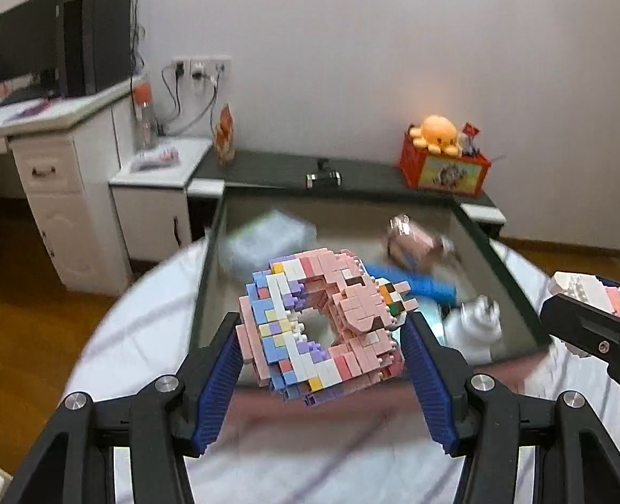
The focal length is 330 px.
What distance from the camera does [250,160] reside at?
1.244 m

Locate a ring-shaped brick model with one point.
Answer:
[320,328]

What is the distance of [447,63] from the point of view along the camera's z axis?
1.085 m

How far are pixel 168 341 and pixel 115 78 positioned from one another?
113.4 centimetres

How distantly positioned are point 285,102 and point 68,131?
813 mm

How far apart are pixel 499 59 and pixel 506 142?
40.7cm

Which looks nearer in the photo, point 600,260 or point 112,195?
point 112,195

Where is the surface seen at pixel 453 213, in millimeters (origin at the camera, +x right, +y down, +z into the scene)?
(181, -47, 388)

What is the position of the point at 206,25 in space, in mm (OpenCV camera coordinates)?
(-401, -846, 989)

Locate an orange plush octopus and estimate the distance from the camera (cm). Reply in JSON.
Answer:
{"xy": [438, 131], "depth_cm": 107.7}

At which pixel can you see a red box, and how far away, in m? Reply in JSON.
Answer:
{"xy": [444, 171], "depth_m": 1.156}

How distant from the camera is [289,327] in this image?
0.105 metres

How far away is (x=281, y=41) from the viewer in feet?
3.432

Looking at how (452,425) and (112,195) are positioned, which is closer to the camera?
(452,425)

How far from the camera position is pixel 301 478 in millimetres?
181

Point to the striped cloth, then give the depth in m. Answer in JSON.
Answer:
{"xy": [329, 481], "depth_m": 0.180}

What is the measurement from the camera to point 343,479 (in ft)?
0.596

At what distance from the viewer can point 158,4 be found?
0.905 m

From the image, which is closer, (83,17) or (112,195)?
(83,17)

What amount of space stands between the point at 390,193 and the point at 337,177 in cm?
76.2

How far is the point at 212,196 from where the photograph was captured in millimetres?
1045

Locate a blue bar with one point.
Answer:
(414, 286)

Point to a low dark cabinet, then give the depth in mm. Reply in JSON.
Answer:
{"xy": [269, 171], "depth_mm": 1180}
